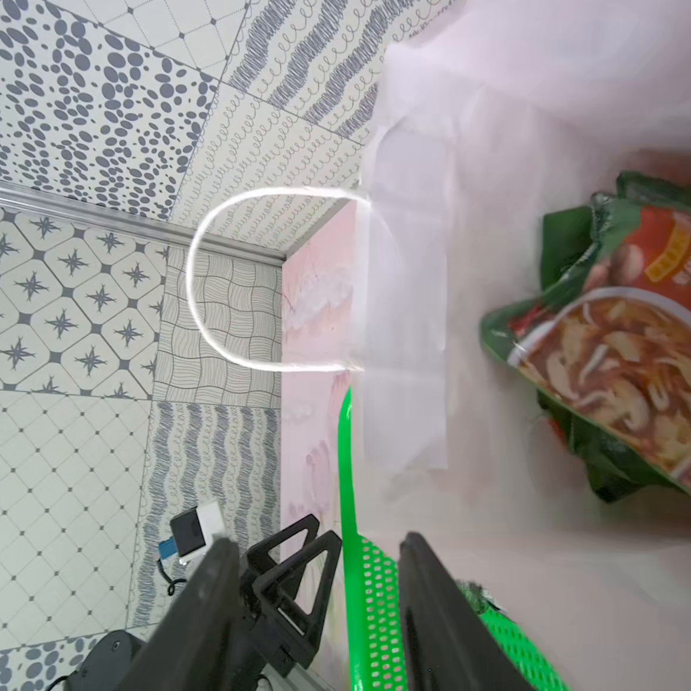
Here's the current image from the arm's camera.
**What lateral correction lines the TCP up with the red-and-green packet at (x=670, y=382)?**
Right by 17.1 cm

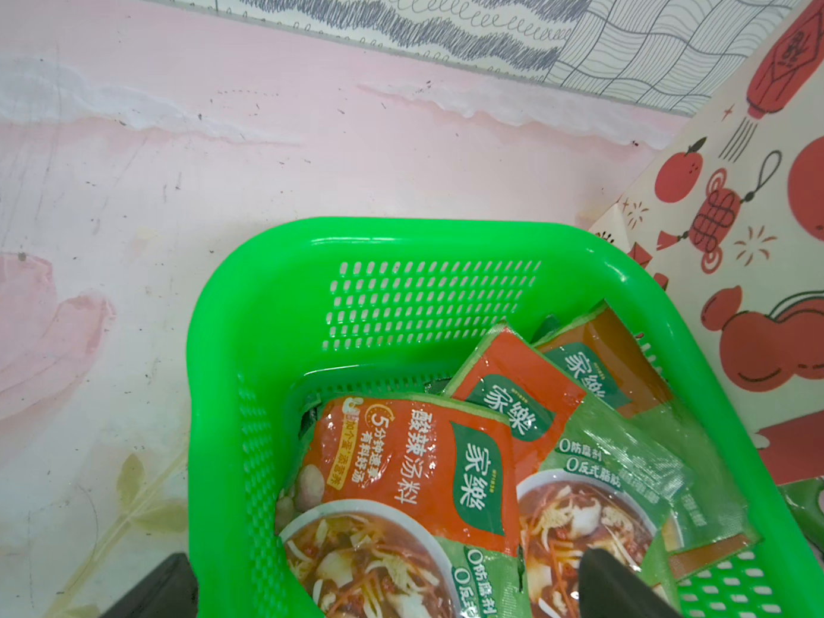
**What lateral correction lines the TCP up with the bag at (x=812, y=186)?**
Right by 20.8 cm

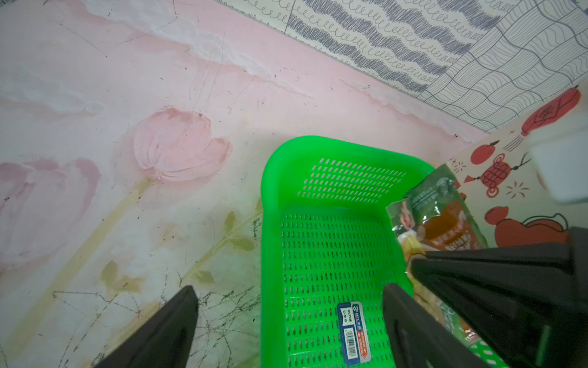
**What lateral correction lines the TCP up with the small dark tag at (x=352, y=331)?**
Right by 7.1 cm

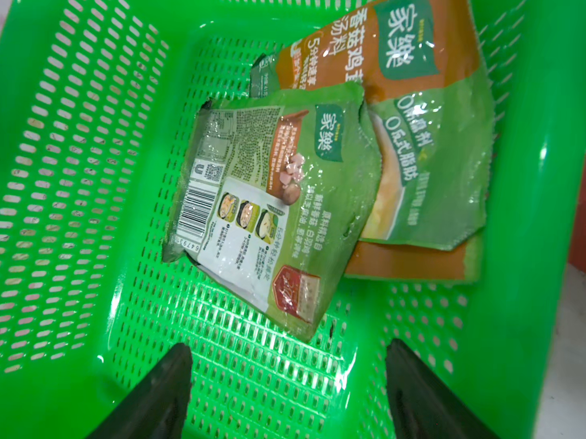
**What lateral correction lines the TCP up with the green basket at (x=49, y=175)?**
Left by 15.1 cm

